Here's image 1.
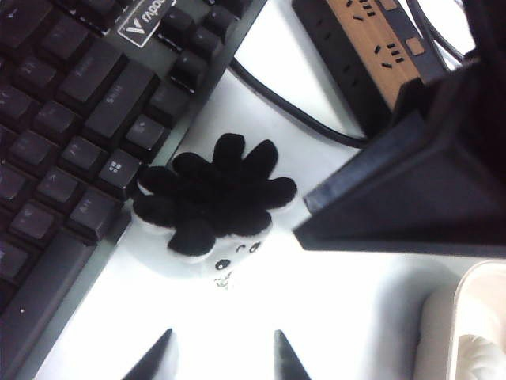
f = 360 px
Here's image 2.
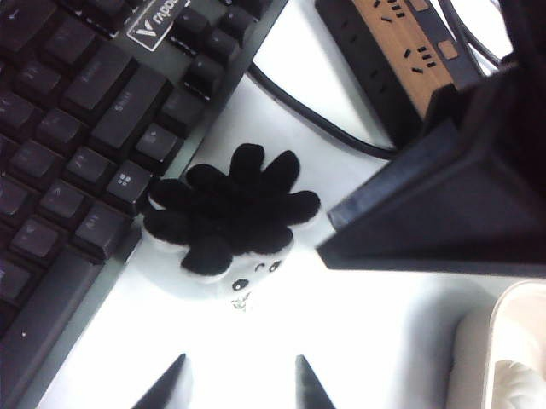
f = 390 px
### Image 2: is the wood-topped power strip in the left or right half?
right

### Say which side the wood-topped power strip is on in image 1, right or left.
right

